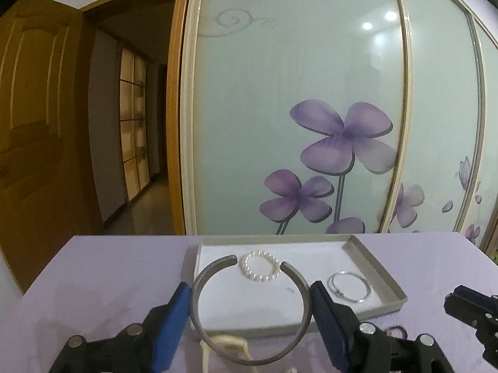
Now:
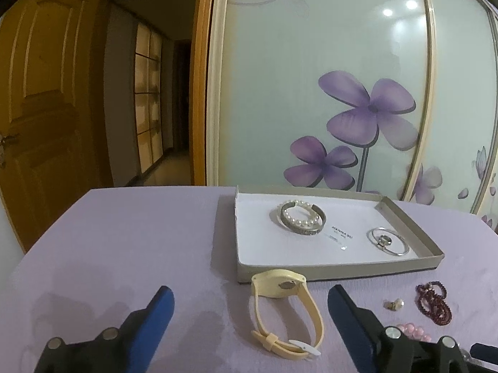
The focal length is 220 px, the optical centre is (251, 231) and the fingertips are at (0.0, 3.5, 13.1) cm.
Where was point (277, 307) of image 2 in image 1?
[226, 363]
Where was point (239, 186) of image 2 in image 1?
[204, 238]
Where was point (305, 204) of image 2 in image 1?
[267, 255]
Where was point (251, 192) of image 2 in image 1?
[214, 244]
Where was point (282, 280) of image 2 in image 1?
[226, 344]
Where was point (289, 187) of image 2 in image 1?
[253, 237]
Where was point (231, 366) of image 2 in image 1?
out of view
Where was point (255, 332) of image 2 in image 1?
out of view
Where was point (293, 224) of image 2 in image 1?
[251, 278]
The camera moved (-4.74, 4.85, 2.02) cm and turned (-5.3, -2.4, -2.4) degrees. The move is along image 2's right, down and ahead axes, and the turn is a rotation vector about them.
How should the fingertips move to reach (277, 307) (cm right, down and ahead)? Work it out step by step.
Match in image 1: (226, 363)
Lens distortion: too large to triangulate
Estimated depth ≈ 19.6 cm
Right of the camera ≈ 2.4 cm
Down from the camera ≈ 7.1 cm
From the fingertips = (right, down, depth) - fingertips = (2.4, 7.1, 19.6) - (0.0, 3.5, 13.1) = (2.4, 3.6, 6.5) cm
Between the fingers? no
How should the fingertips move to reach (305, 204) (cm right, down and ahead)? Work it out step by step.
Match in image 1: (267, 255)
Lens distortion: small
Without the rotation = (267, 255) rotated by (5.3, 2.4, 2.4) degrees = (276, 235)
Disparity in y = 235 - 204 = 31 px
Pixels from centre = 235 - 231 = 4 px
Depth = (focal length × move down - pixels from centre × move ahead) / disparity = (220 × 4.85 - 4 × 2.02) / 31 = (1067 - 8.08) / 31 = 1058.92 / 31 = 34.2 cm
Right of the camera ≈ 8.5 cm
Down from the camera ≈ -4.4 cm
From the fingertips = (right, down, depth) - fingertips = (8.5, -4.4, 34.2) - (0.0, 3.5, 13.1) = (8.5, -7.9, 21.1) cm
Between the fingers? no
